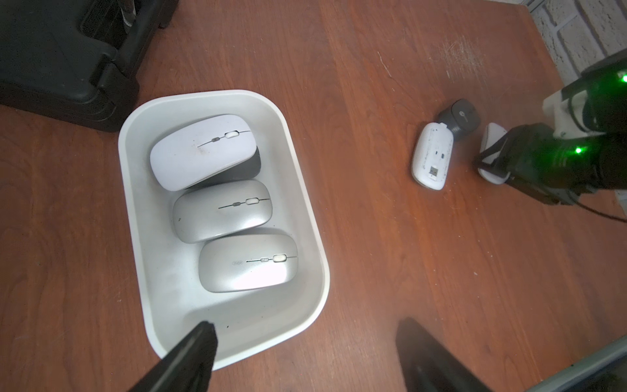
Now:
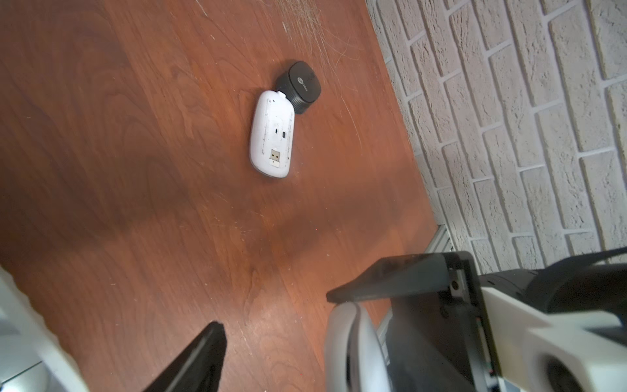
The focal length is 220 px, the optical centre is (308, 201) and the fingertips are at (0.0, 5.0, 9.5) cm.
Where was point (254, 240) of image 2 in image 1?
[407, 235]
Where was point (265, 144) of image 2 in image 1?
[426, 162]
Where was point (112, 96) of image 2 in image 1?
[336, 128]
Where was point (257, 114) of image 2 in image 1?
[421, 139]
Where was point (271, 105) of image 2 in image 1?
[434, 132]
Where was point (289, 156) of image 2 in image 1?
[446, 173]
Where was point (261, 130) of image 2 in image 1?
[423, 151]
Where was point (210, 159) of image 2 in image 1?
[382, 169]
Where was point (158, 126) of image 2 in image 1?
[356, 146]
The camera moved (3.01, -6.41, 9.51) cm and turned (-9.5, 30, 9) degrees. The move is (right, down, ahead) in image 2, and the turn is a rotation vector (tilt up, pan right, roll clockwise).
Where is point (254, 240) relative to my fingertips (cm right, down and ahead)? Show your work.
Match in image 1: (407, 235)
Lens distortion: small
Corrected for the turn = (407, 235) rotated by (9.5, -30, -9) degrees = (287, 191)
Shift in y = 191 - 240 = -49 px
Pixels from centre = 191 - 201 = -10 px
Depth = (focal length * move down - pixels from centre * move ahead) / shift = (220 * (-6.41) - (-10) * 9.51) / (-49) = (-1410.2 - (-95.1)) / (-49) = -1315.1 / (-49) = 26.8 cm
Right of the camera: about -6.6 cm
Down from the camera: about 4.4 cm
Offset = (right, down, depth) - fingertips = (-6.6, 4.4, 26.8) - (0.0, 5.0, 9.5) = (-6.6, -0.6, 17.3) cm
If I closed now, would that point be between the fingertips? no
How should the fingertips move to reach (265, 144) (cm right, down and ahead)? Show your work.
Match in image 1: (426, 162)
Lens distortion: small
Corrected for the turn = (426, 162) rotated by (9.5, -30, -9) degrees = (294, 121)
Shift in x = 294 - 265 = 29 px
Pixels from centre = 294 - 308 = -14 px
Depth = (focal length * move right - pixels from centre * move ahead) / shift = (220 * 3.01 - (-14) * 9.51) / 29 = (662.2 - (-133.14)) / 29 = 795.34 / 29 = 27.4 cm
Right of the camera: about -5.3 cm
Down from the camera: about -6.7 cm
Offset = (right, down, depth) - fingertips = (-5.3, -6.7, 27.4) - (0.0, 5.0, 9.5) = (-5.3, -11.7, 17.9) cm
If I closed now, would that point be between the fingertips? no
